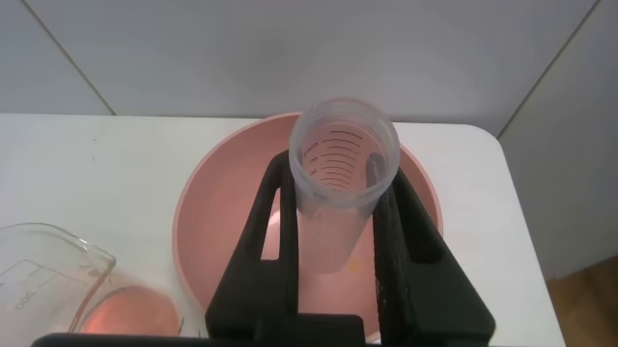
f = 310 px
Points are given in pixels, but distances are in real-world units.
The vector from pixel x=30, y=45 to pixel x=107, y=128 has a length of 8.9 cm.
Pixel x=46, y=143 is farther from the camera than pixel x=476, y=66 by 6.1 cm.
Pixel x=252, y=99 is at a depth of 30.0 cm.
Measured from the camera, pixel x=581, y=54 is 22.5 cm away.
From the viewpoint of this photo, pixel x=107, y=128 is 32.1 cm away.
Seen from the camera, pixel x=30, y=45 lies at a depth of 26.5 cm.
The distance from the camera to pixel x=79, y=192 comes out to 28.0 cm.
